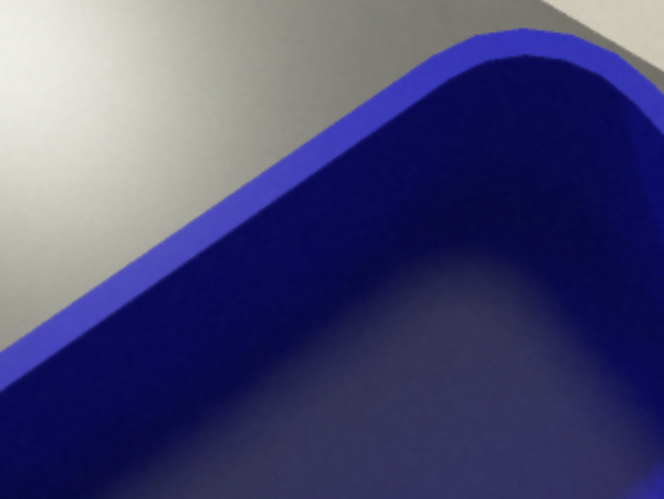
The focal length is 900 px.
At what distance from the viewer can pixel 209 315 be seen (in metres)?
0.196

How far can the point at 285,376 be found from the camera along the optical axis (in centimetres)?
23.0

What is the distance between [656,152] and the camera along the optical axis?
0.583 ft

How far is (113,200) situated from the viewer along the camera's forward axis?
0.253 meters

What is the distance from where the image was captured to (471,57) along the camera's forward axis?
179 millimetres

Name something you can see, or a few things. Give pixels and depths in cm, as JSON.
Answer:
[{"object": "bin", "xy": [430, 491], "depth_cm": 21.8}]

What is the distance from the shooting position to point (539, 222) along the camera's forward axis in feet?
0.793

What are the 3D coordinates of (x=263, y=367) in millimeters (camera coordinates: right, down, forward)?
(-17, 30, 231)

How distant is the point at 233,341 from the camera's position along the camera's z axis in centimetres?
22.0

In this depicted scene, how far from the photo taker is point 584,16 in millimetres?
812
